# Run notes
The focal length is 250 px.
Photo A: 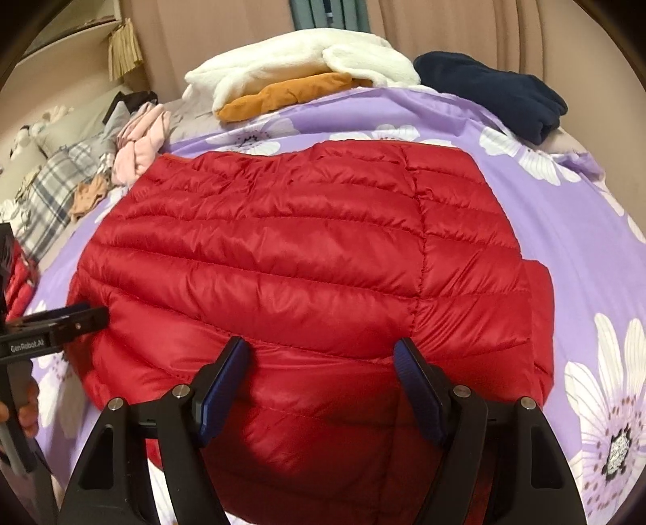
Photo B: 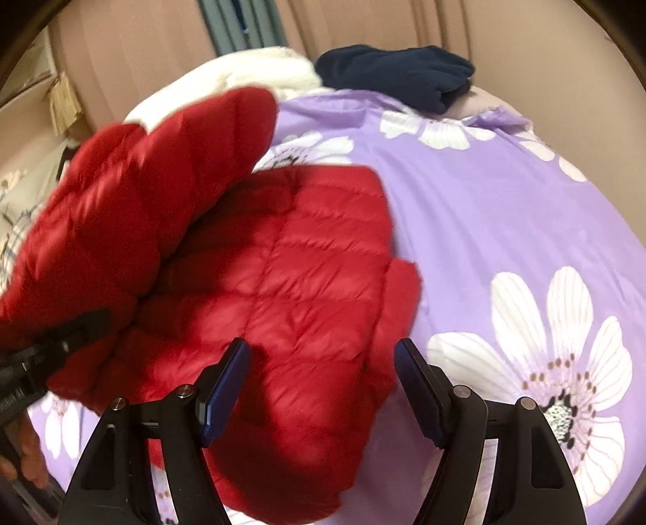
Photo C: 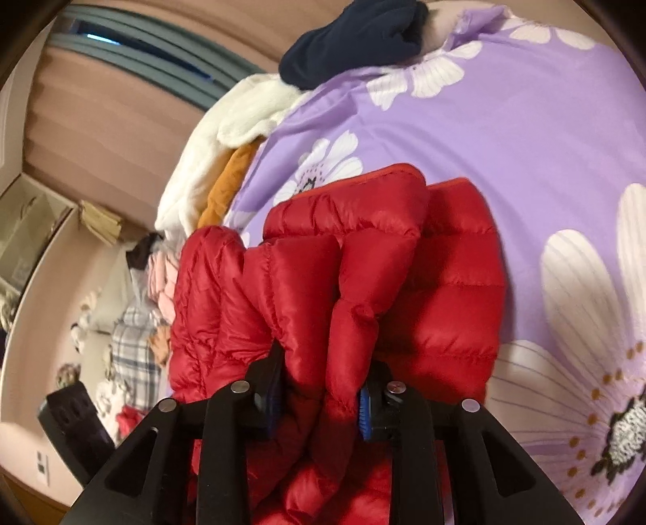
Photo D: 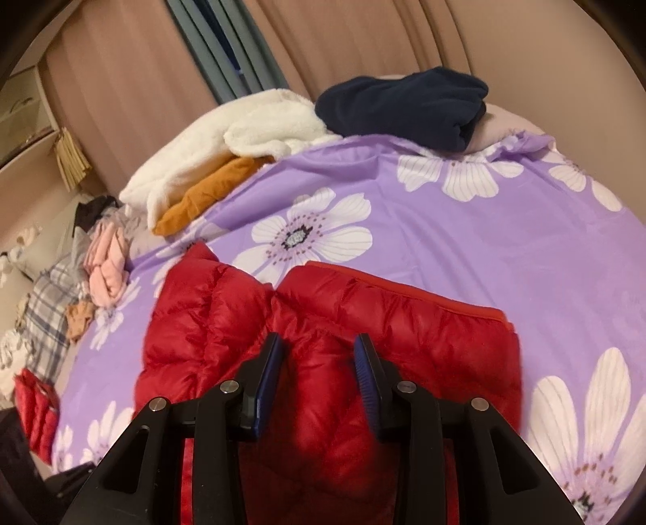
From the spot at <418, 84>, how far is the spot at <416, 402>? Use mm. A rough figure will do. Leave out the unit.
466
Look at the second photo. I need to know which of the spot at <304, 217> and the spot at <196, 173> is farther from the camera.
spot at <304, 217>
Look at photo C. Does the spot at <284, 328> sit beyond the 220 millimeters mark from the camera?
No.
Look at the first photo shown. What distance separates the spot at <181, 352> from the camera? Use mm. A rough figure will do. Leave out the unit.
106
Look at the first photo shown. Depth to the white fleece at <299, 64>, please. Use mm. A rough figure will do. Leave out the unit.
383
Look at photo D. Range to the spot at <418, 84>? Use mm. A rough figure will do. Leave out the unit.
311
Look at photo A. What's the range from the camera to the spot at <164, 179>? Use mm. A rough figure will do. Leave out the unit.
213
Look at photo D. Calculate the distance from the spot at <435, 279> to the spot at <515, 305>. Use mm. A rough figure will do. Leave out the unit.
83
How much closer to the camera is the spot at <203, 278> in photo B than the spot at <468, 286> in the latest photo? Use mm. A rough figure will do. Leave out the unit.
61
